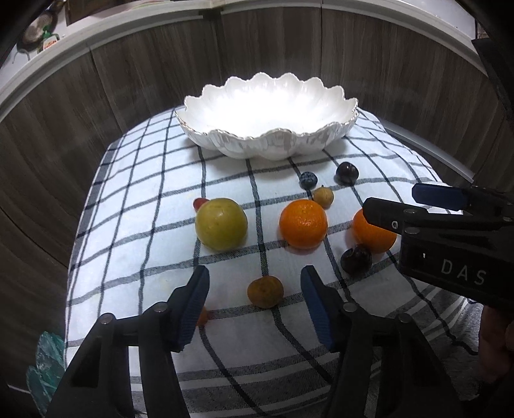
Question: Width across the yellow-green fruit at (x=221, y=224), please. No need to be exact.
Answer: 2 in

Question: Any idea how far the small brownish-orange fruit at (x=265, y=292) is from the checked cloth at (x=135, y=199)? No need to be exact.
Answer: 8 in

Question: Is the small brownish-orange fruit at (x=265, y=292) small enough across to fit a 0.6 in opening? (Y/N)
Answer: N

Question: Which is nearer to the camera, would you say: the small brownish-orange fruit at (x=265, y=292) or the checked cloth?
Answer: the small brownish-orange fruit

